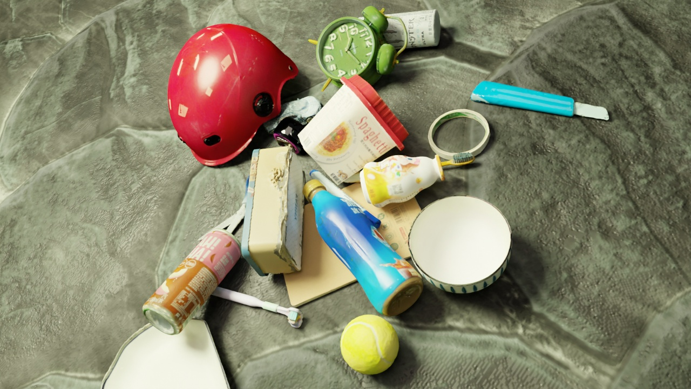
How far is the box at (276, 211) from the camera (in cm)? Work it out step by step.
Opposite edges: (276, 147), (270, 274)
Physical span across the line of sight ≈ 17.3 cm
Span in the image = √((276 - 270)² + (274 - 147)²) = 127 px
Focal length ≈ 500 px
Depth = focal length · physical span / span in the image = 500 · 17.3 / 127 = 68.1 cm
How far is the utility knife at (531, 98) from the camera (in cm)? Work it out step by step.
Opposite edges: (473, 90), (608, 112)
Physical span across the line of sight ≈ 19.4 cm
Span in the image = √((608 - 473)² + (112 - 90)²) = 137 px
Depth = focal length · physical span / span in the image = 500 · 19.4 / 137 = 70.8 cm
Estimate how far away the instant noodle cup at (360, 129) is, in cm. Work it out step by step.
Opposite edges: (343, 76), (401, 150)
Physical span across the line of sight ≈ 13.4 cm
Span in the image = √((401 - 343)² + (150 - 76)²) = 94 px
Depth = focal length · physical span / span in the image = 500 · 13.4 / 94 = 71.3 cm
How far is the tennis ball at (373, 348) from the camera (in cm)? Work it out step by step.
Opposite edges: (370, 314), (370, 375)
Physical span across the line of sight ≈ 6.9 cm
Span in the image = 375 - 314 = 61 px
Depth = focal length · physical span / span in the image = 500 · 6.9 / 61 = 56.6 cm
